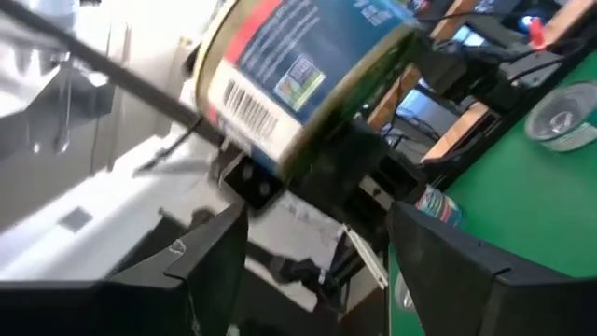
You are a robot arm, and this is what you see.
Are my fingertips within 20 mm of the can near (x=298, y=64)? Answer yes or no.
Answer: no
